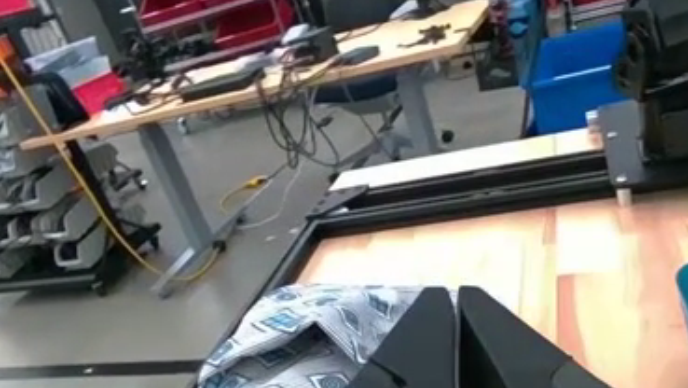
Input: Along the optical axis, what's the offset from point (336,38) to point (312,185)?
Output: About 2.9 ft.
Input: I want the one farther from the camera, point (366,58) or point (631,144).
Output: Point (366,58) is the more distant one.
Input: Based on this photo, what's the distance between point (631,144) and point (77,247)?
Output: approx 8.7 ft
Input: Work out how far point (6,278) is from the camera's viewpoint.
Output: Around 9.7 ft.
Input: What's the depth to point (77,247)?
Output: Around 9.1 ft.
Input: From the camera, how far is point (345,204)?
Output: I'd say 2.2 ft.
